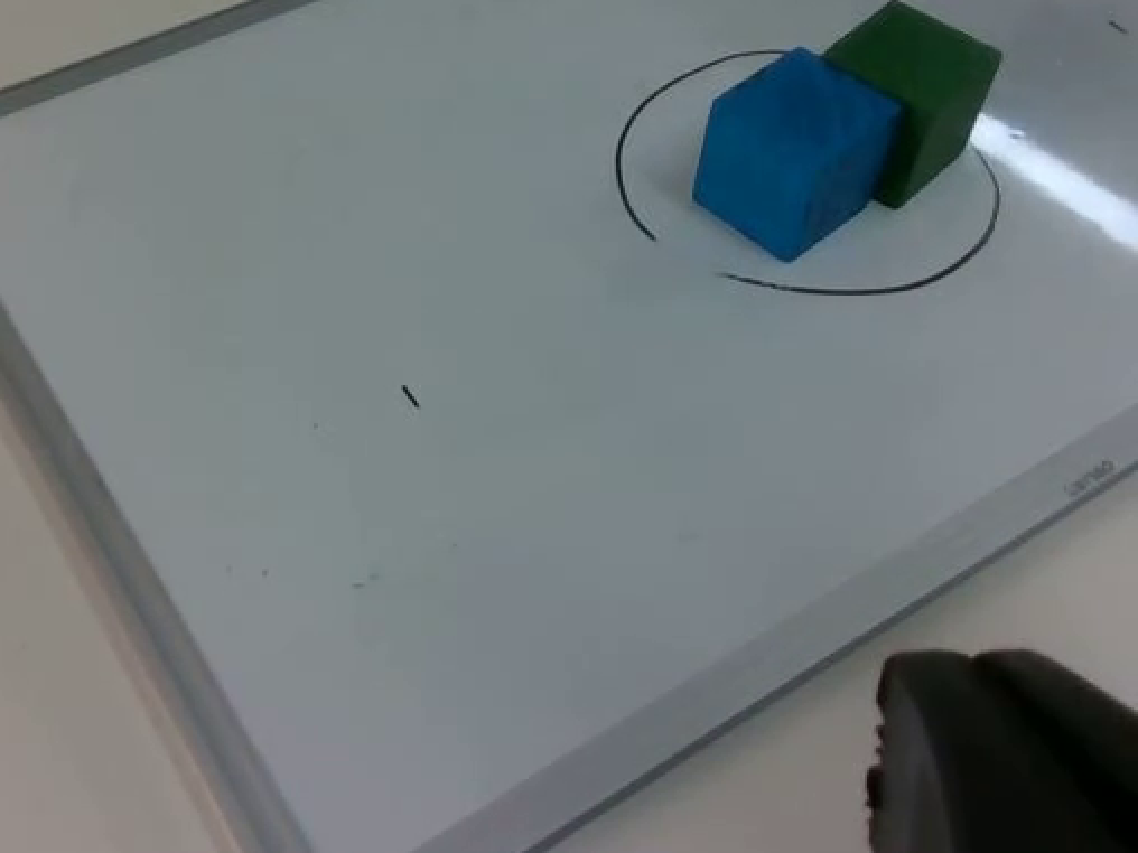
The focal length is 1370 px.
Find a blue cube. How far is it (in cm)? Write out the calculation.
Position in the image: (803, 135)
Edges: (743, 234), (839, 70)
Size in the image = sqrt((839 - 743)**2 + (234 - 70)**2) = 190 px
Physical size ~ 6.9 cm
Depth = focal length * physical size / size in the image = 1370 * 6.9 / 190 = 49.8 cm
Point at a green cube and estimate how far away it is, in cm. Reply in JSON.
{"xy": [926, 63], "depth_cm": 51.6}
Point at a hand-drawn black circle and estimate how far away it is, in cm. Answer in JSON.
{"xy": [950, 269], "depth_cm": 52.1}
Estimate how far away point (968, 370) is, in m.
0.490
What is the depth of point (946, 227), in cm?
53.5
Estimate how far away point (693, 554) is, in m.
0.441
